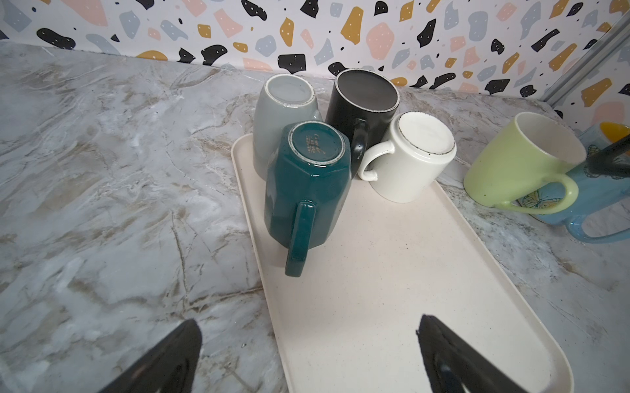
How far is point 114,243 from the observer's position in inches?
8.71

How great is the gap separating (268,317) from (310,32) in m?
0.445

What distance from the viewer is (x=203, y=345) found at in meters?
0.190

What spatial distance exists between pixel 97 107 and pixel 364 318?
0.430 meters

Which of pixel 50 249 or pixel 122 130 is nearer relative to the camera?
pixel 50 249

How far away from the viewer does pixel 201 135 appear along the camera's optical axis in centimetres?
31.1

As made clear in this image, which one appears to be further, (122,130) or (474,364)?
(122,130)

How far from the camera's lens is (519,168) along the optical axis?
0.261 metres

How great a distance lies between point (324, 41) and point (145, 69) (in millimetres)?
313

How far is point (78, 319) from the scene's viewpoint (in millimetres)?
187

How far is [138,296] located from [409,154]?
297mm

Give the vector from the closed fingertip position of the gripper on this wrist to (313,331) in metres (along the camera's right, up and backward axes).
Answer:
(0.002, -0.061, -0.111)

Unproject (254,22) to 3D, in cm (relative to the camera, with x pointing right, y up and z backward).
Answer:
(-9.8, 29.6, -38.1)

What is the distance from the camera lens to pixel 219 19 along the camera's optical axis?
14.65 inches

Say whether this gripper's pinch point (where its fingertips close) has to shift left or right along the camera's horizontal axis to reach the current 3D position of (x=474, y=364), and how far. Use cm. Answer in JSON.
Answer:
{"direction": "right", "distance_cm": 4.9}

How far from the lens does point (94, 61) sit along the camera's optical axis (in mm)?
353

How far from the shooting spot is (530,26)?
436 mm

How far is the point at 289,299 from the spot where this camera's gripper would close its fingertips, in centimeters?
12.9

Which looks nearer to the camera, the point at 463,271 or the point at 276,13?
the point at 463,271

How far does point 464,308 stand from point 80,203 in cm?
42.9

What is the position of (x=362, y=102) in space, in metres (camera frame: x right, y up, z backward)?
(0.055, 0.104, -0.239)

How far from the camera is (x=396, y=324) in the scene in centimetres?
22.2

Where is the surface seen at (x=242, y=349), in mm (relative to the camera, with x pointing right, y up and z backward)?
(-60, -118, -192)

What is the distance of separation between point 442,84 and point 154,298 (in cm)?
64.5

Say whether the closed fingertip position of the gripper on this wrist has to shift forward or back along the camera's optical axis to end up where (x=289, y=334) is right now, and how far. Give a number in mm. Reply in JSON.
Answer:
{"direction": "forward", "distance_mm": 107}

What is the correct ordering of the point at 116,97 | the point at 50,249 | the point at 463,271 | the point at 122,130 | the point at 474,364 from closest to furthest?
the point at 474,364 < the point at 50,249 < the point at 463,271 < the point at 122,130 < the point at 116,97

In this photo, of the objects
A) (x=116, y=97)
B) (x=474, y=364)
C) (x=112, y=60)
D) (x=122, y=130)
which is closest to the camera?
(x=474, y=364)
